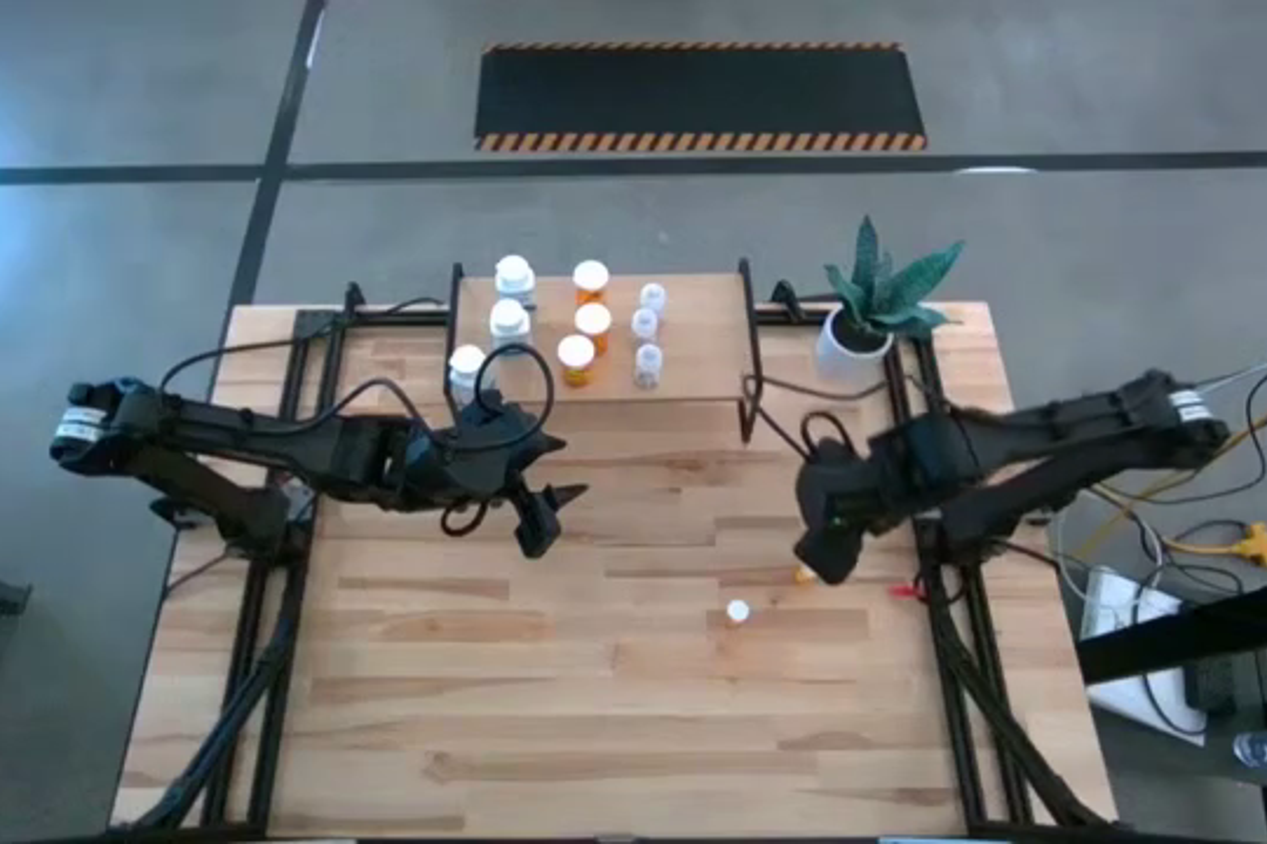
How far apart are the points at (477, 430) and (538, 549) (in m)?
0.151
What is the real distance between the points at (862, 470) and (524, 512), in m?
0.324
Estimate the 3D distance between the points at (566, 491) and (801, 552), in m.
0.255
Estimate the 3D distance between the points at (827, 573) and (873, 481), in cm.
13.9
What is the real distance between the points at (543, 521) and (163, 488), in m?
0.414
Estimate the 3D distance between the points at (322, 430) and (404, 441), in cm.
7.4
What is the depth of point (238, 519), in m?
0.879
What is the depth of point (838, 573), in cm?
77.6
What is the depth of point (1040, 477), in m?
0.836
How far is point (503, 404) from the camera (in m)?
0.740
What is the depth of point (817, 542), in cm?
78.5
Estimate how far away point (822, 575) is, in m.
0.788
